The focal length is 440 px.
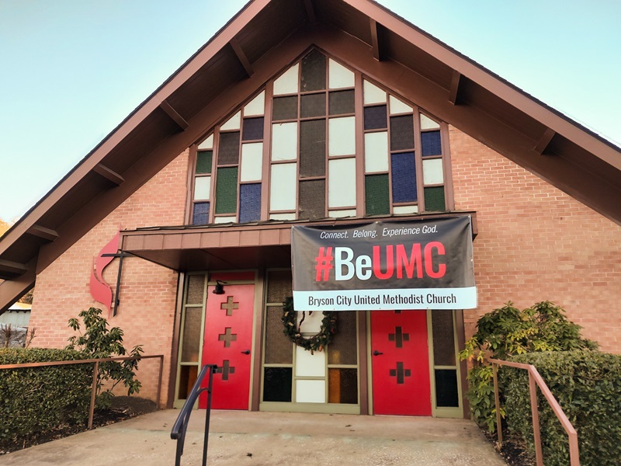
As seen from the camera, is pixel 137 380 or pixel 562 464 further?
pixel 137 380

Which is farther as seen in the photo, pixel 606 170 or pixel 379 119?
pixel 379 119

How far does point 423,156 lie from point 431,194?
0.74 m

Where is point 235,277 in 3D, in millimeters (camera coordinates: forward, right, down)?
(8188, -1398, 833)

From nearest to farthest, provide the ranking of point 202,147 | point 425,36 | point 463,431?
point 463,431
point 425,36
point 202,147

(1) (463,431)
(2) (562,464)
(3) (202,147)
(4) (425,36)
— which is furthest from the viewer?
(3) (202,147)

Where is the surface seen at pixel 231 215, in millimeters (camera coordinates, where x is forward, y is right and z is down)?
(8250, -1482, -329)

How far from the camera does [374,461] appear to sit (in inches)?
180

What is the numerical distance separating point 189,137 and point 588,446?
26.2 feet

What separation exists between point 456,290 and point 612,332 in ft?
8.75

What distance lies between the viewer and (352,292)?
6.31 meters

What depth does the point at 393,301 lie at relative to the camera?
6.17m

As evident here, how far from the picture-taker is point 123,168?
28.6ft

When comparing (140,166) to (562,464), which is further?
(140,166)

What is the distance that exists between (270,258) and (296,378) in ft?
6.90

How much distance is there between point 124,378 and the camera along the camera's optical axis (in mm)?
6945

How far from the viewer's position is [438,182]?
7727 millimetres

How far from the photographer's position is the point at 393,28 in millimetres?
7555

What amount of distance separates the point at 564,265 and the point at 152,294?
7106 millimetres

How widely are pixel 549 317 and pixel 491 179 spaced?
8.24ft

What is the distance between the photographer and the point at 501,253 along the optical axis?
7148 mm

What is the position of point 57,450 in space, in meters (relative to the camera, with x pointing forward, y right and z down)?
(5.02, -2.90, 2.48)

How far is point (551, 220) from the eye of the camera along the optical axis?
7.11 metres
